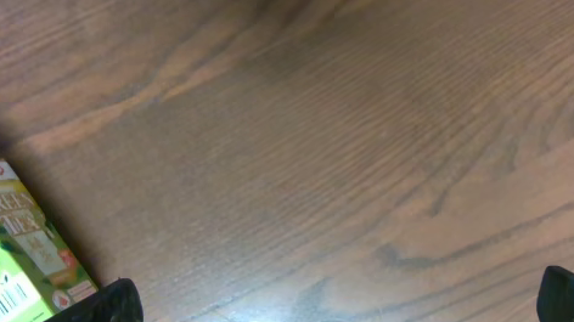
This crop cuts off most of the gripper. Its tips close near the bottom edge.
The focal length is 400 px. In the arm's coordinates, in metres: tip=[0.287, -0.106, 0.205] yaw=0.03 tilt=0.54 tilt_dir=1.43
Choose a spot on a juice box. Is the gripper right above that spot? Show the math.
Juice box: pixel (16, 276)
Spot straight below the gripper: (304, 236)
Error right in the picture ~ -0.176 m
Error up in the picture ~ -0.020 m
Picture right, in the arm's axes = (cos(yaw), sin(yaw)) = (cos(0.03), sin(0.03)) = (1.000, 0.030)
Picture up, in the arm's axes = (-sin(yaw), cos(yaw)) = (-0.030, 1.000)
Move = error right * picture right + error up * picture up = -0.176 * (1.000, 0.030) + (-0.020) * (-0.030, 1.000) = (-0.175, -0.025) m
New position = tip + move = (0.287, -0.106) + (-0.175, -0.025) = (0.112, -0.131) m
Distance to move = sqrt((-0.175)**2 + (-0.025)**2) = 0.177 m
Lined up (within 0.02 m)? 0.177 >= 0.02, so no
